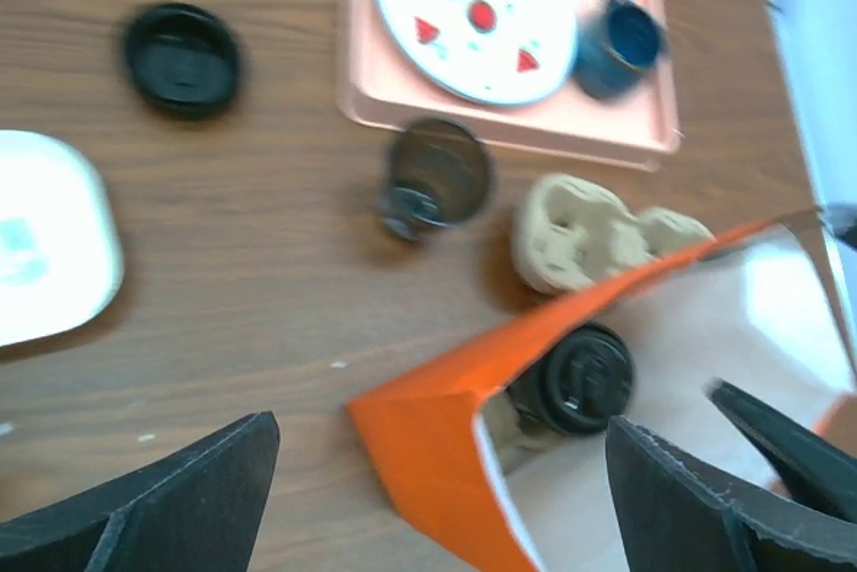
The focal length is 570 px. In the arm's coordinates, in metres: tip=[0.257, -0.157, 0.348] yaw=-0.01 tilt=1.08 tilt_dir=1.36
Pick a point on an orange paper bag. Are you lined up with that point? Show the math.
Orange paper bag: at (734, 309)
Spot straight below the gripper: (306, 442)
Error right in the image ≈ 0.238 m
Error up in the image ≈ 0.082 m
Image right, in the arm's axes = (cos(yaw), sin(yaw)) = (cos(-0.01), sin(-0.01)) = (1.000, -0.010)
Image up, in the arm's axes = (-sin(yaw), cos(yaw)) = (0.010, 1.000)
Move = error right * image right + error up * image up = 0.238 * (1.000, -0.010) + 0.082 * (0.010, 1.000) = (0.239, 0.080) m
Goal = tip + move = (0.257, -0.157) + (0.239, 0.080) = (0.496, -0.077) m
Length of the move = sqrt(0.239^2 + 0.080^2) = 0.252 m
Lined up (within 0.02 m)? 0.252 >= 0.02, so no
